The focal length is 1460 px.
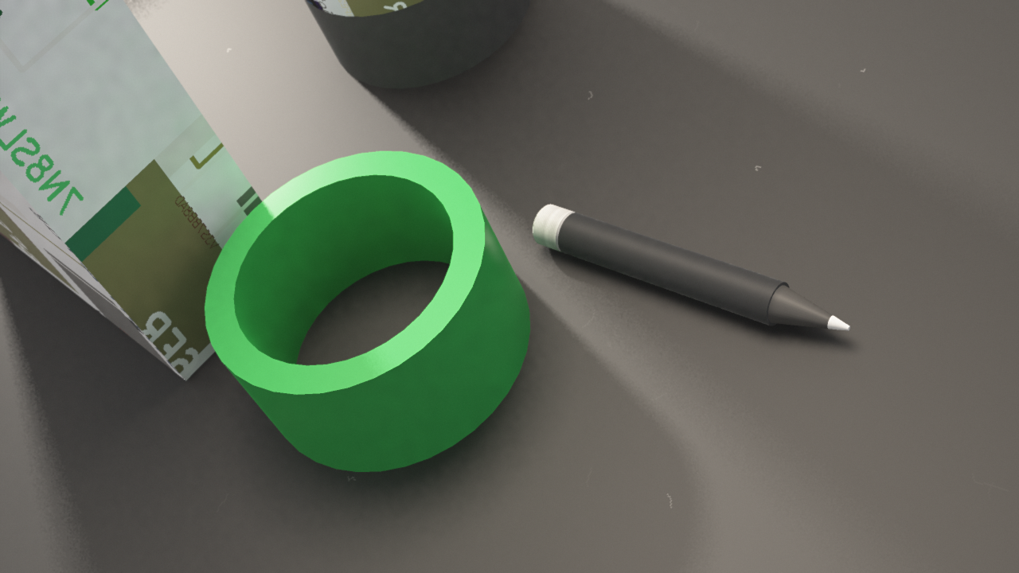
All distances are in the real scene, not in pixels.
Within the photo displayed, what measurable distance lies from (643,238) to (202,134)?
15.0 centimetres

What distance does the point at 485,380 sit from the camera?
46.6 centimetres

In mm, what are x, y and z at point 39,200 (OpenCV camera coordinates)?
(-145, -27, 451)

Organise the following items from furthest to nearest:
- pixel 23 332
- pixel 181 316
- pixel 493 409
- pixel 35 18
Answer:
pixel 23 332 > pixel 181 316 > pixel 493 409 > pixel 35 18

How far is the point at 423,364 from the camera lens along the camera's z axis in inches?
17.42

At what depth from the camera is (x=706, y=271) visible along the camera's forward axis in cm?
46.5

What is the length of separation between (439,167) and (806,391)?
13.9 cm

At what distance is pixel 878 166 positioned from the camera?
0.49 metres

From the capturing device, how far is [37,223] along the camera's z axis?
47.7 centimetres

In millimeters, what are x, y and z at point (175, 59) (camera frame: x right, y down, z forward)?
(-147, -100, 643)

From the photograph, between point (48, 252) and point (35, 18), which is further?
point (48, 252)

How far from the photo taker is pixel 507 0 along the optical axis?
57.5 centimetres

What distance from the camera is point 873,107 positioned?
1.649ft

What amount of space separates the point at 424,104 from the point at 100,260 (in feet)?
0.50

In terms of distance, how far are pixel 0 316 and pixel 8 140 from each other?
16.2cm

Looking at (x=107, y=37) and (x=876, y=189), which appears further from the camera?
(x=876, y=189)

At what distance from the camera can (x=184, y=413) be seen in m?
0.52

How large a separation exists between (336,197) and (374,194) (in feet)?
0.04

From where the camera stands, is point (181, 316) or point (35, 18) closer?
point (35, 18)

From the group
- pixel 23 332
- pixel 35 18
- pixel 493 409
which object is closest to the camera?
pixel 35 18

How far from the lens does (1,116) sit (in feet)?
1.41

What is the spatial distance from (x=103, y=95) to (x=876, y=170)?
251 millimetres

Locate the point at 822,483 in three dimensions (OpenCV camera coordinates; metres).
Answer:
(0.091, 0.057, 0.424)
